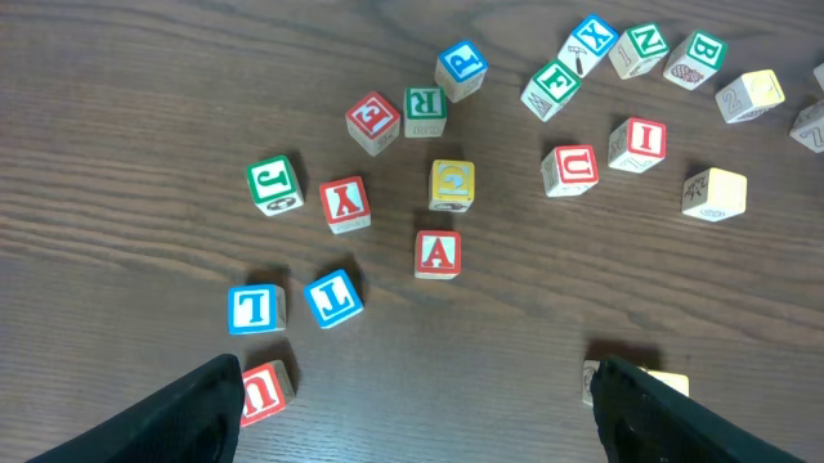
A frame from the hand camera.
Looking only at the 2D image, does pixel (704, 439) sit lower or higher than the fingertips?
lower
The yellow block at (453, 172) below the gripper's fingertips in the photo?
no
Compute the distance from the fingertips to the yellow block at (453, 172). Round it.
roughly 9 inches
